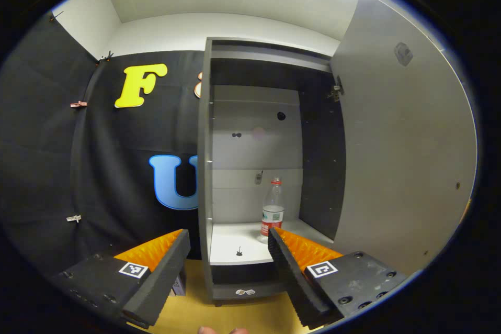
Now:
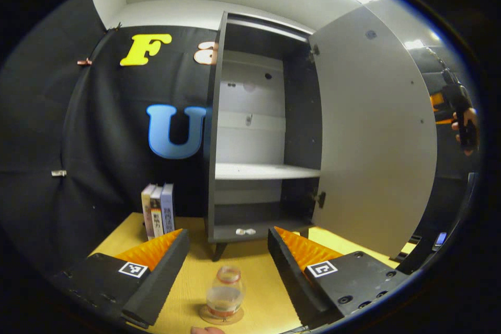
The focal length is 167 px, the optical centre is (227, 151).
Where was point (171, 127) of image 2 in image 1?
[177, 179]
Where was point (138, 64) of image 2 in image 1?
[133, 106]
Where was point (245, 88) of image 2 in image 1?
[252, 136]
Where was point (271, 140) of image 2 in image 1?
[286, 195]
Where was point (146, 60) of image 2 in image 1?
[141, 100]
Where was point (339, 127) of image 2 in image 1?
[361, 207]
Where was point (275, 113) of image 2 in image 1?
[291, 164]
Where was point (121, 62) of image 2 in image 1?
[116, 104]
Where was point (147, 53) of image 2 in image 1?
[142, 90]
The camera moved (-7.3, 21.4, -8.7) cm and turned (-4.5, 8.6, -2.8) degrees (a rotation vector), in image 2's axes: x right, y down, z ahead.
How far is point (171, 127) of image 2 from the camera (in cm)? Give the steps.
In image 1: (177, 179)
Lens distortion: too large to triangulate
Depth by eye: about 80.6 cm
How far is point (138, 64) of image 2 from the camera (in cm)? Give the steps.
In image 1: (133, 106)
Lens distortion: too large to triangulate
Depth by eye: about 74.5 cm
